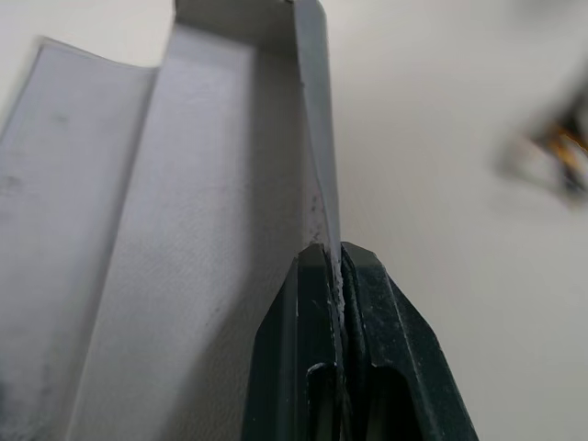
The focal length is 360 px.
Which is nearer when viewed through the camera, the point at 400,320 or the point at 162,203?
the point at 400,320

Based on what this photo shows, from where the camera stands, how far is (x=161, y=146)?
0.120 meters

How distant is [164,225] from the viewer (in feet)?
0.341

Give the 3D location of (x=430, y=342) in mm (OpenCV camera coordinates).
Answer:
(24, 21, 63)

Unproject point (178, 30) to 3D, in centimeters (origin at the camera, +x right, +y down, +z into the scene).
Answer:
(-4.8, -8.0, 15.0)

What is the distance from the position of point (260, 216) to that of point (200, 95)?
5.7 cm

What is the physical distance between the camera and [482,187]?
131 mm

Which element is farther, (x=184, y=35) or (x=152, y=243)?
(x=184, y=35)

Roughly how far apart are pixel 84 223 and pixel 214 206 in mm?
42

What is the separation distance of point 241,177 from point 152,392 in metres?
0.065

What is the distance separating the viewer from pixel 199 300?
3.70 inches

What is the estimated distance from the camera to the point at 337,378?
58 mm

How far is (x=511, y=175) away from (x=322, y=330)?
0.359 ft

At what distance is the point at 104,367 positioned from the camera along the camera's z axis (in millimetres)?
84

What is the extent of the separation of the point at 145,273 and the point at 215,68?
0.086 meters

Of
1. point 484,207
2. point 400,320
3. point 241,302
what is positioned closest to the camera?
point 400,320

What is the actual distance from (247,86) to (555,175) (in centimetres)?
11.9

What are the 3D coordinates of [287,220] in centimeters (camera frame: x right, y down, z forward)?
(-0.2, -0.1, 11.1)

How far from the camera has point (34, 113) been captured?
14.3 centimetres

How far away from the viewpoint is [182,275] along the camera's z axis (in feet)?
0.317

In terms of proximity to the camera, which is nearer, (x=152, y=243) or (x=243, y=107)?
(x=152, y=243)

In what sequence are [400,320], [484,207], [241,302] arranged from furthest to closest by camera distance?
[484,207]
[241,302]
[400,320]

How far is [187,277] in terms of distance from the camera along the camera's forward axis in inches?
3.81
